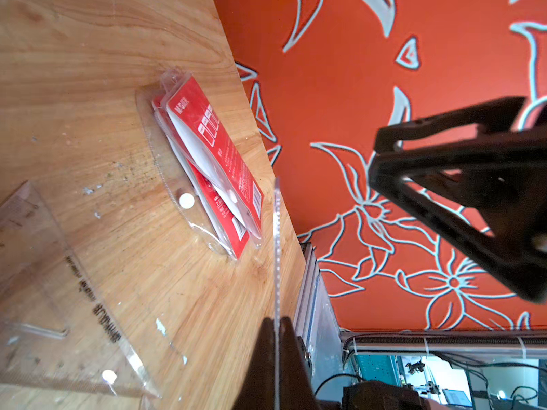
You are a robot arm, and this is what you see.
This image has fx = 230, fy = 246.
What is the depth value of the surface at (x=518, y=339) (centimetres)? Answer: I'd estimate 47.5 centimetres.
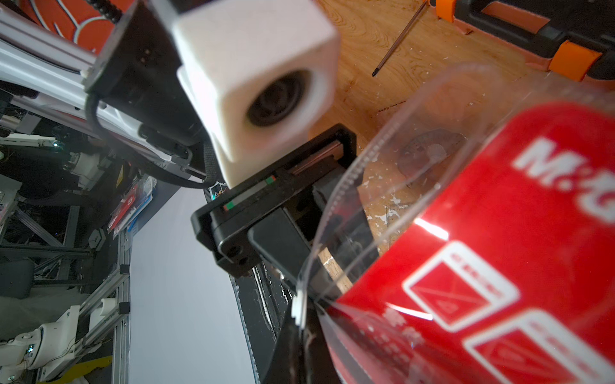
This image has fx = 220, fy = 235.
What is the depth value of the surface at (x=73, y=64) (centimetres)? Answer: I'd estimate 23.8 centimetres.
